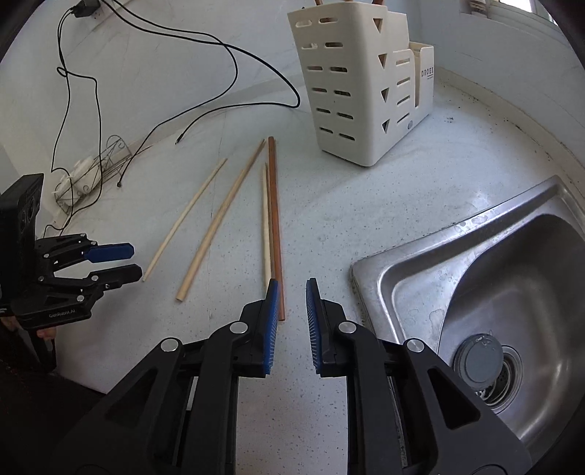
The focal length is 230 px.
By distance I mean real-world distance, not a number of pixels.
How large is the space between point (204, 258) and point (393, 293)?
0.165 meters

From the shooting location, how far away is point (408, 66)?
0.170m

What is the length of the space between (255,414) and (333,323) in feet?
0.322

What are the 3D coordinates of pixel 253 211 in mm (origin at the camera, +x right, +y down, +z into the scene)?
(-38, -20, 223)

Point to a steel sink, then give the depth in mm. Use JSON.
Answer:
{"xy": [468, 231], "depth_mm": 146}

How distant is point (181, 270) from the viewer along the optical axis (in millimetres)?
197

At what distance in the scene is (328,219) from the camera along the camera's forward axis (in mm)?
195

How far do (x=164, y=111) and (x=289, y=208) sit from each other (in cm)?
47.3

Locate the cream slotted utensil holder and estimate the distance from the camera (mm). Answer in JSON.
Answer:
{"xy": [347, 91], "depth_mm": 165}

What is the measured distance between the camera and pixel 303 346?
0.441 feet

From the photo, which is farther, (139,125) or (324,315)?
(139,125)

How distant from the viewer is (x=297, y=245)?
0.185m

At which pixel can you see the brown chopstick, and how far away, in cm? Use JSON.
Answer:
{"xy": [275, 219], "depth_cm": 20.5}

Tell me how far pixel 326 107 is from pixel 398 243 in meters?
0.146

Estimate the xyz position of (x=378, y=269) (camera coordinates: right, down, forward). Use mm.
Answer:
(62, 27, 150)

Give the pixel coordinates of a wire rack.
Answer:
[95, 167]

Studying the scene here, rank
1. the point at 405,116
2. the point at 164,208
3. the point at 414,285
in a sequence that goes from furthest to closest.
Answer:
the point at 164,208 > the point at 405,116 > the point at 414,285

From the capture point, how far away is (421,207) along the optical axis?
0.178 meters

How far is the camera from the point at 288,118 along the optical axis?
13.55 inches

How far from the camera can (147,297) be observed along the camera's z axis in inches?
7.32

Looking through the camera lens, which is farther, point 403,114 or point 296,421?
point 403,114
